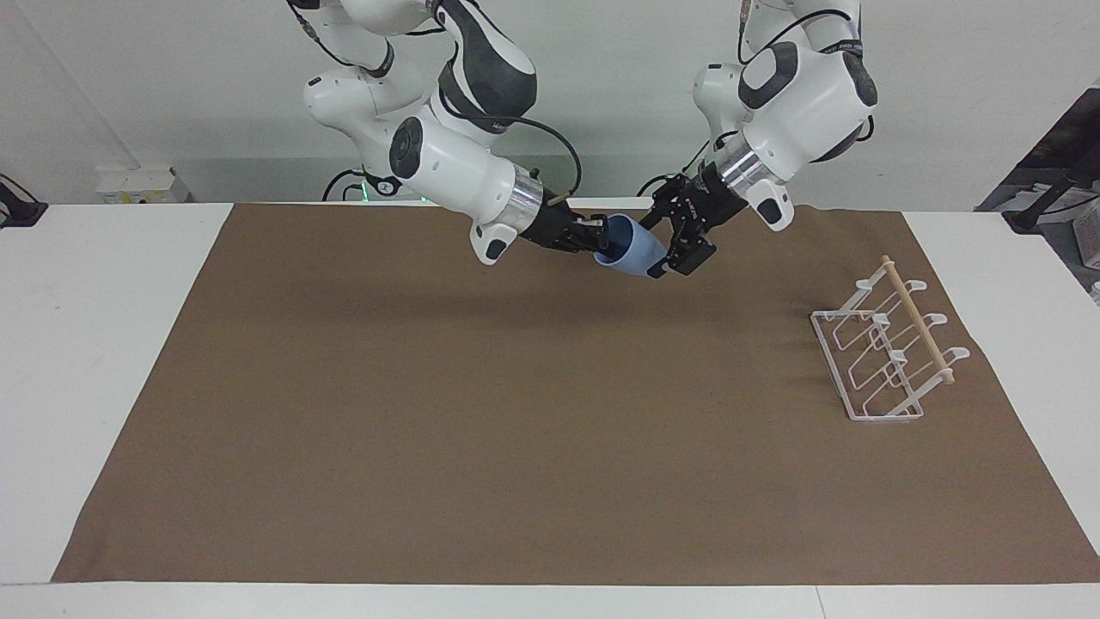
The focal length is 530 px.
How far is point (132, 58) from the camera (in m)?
1.546
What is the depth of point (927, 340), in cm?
84.2
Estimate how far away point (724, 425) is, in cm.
93.3
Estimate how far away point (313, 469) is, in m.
0.874
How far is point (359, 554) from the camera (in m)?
0.800
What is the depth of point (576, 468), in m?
0.884
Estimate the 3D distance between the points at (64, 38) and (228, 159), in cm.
49.6
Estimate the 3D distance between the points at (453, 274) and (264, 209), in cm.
48.9
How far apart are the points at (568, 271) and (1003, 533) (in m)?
0.862
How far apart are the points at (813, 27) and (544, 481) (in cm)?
79.7
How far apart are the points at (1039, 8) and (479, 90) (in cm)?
186.2
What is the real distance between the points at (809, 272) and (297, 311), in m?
1.070
